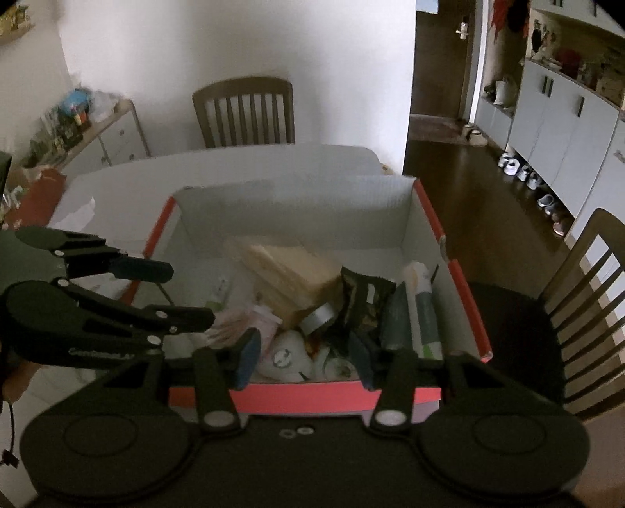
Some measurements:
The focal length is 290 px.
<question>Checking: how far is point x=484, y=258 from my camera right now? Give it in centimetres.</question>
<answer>It's 134.4 cm away.</answer>
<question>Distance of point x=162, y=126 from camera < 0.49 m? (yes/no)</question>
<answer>no</answer>
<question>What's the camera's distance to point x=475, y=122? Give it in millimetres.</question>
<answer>Looks like 2318 mm.</answer>
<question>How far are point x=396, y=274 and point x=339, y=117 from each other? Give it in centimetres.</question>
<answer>I get 107.0 cm.</answer>
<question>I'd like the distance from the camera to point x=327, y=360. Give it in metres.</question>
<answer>About 0.245 m from the camera.</answer>
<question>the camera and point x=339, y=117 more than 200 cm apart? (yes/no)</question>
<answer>no</answer>
